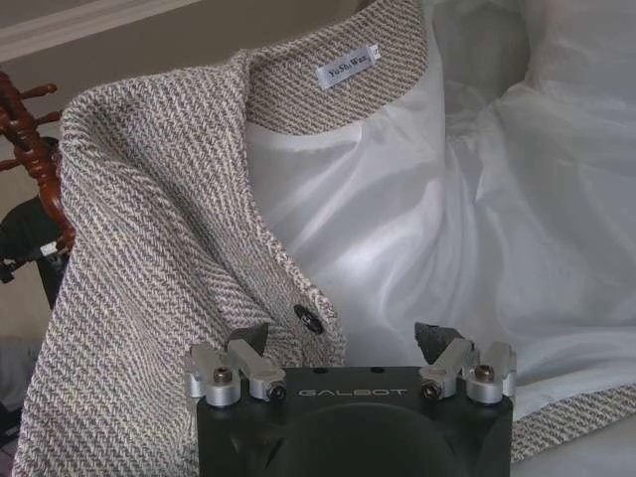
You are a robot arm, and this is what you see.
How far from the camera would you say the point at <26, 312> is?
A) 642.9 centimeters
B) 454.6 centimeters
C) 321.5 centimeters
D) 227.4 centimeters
C)
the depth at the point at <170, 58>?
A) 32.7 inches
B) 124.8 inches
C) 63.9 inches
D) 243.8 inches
B)
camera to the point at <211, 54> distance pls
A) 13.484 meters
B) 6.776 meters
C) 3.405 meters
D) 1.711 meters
C)
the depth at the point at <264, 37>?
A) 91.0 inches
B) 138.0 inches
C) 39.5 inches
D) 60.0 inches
B)
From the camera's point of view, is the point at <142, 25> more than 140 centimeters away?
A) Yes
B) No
A)
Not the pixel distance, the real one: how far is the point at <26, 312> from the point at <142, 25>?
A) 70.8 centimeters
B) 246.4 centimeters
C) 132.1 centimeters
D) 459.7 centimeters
B)
